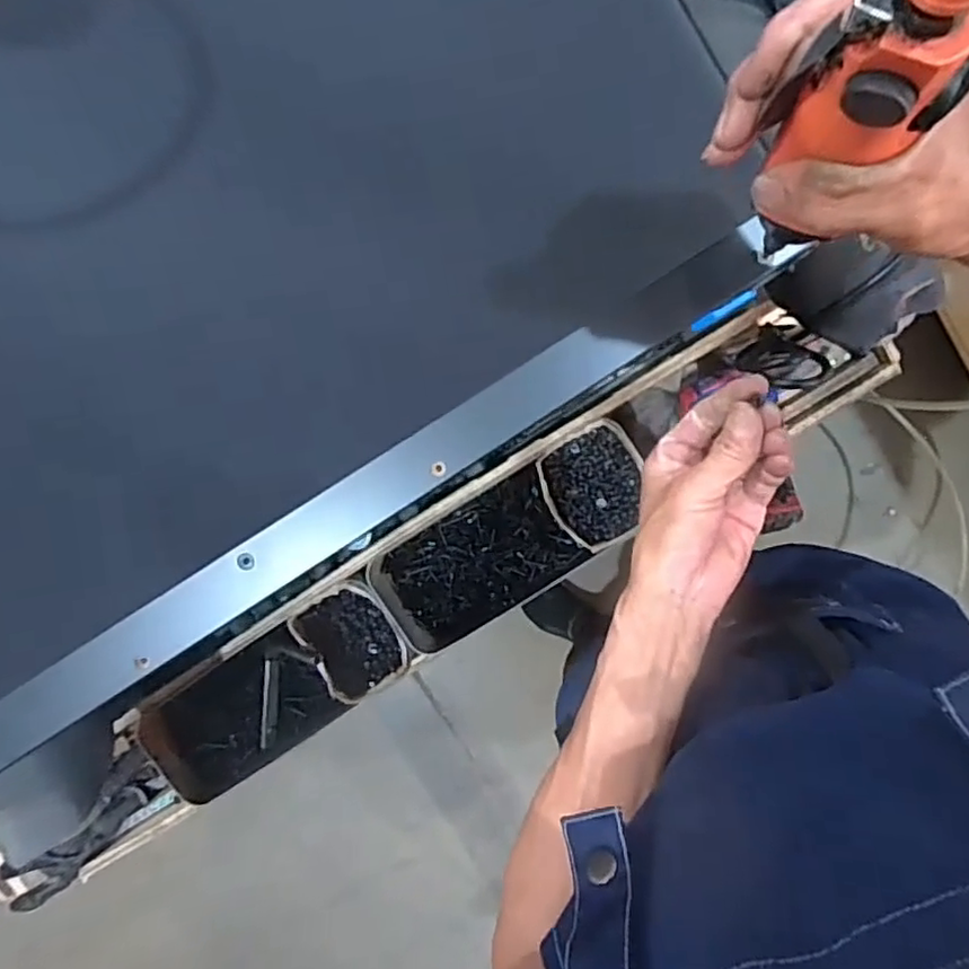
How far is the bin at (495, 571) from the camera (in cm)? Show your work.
Edge pixels: (393, 616), (553, 516)
Physical size ≈ 21.0 cm
Size in the image = √((553 − 393)² + (616 − 516)²) = 189 px
Focal length ≈ 720 px
Distance = focal length × physical size / size in the image = 720 × 21.0 / 189 = 80.0 cm
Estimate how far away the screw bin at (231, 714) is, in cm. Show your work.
Edge pixels: (156, 765), (315, 662)
Physical size ≈ 21.3 cm
Size in the image = √((315 − 156)² + (765 − 662)²) = 189 px
Distance = focal length × physical size / size in the image = 720 × 21.3 / 189 = 81.1 cm
